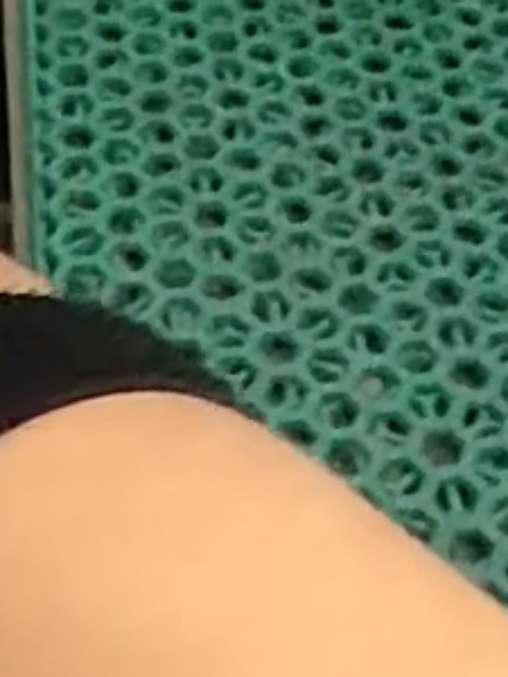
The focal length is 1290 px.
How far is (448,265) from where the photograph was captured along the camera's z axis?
31.2 centimetres

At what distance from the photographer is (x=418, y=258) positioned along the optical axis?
0.314m

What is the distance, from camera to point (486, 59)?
1.178 ft

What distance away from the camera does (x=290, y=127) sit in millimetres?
341

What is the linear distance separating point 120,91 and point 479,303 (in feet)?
0.378

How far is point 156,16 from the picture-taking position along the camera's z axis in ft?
1.203

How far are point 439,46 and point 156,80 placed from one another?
3.26 inches

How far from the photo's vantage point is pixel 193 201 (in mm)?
322

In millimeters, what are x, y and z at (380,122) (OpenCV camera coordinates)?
(34, -58, 343)

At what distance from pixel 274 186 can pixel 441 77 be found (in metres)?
0.064

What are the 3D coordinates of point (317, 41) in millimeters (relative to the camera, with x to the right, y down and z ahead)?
(18, -85, 361)

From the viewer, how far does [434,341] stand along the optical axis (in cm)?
29.8

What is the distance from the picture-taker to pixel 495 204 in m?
0.324

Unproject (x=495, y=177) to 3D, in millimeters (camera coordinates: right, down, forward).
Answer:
(63, -42, 330)

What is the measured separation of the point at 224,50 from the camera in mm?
359
